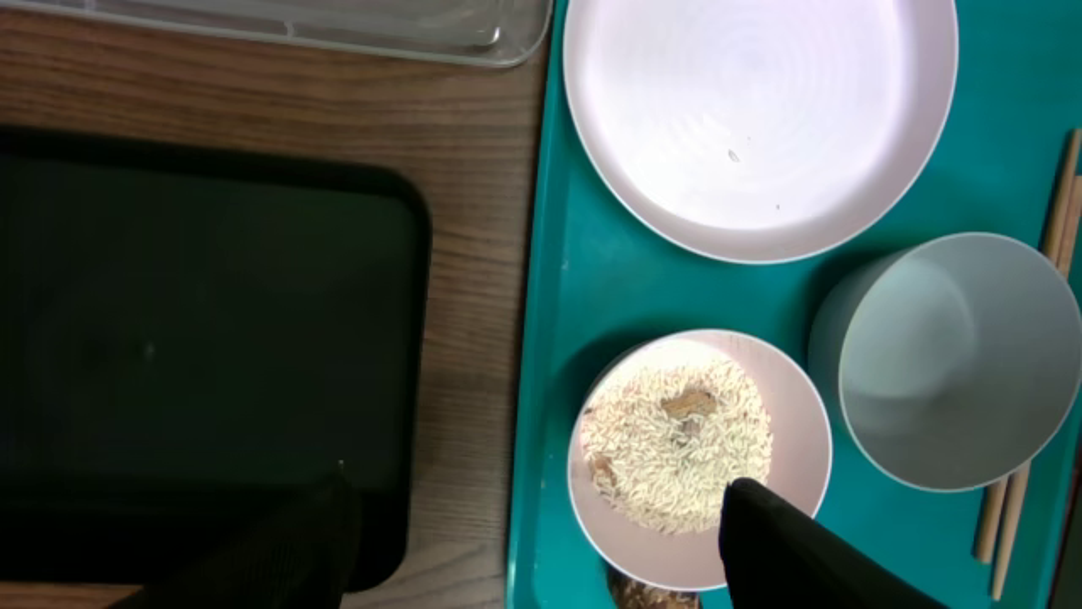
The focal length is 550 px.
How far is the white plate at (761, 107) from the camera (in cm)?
26.3
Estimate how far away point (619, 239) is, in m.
0.272
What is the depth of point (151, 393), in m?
0.260
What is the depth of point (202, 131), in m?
0.251
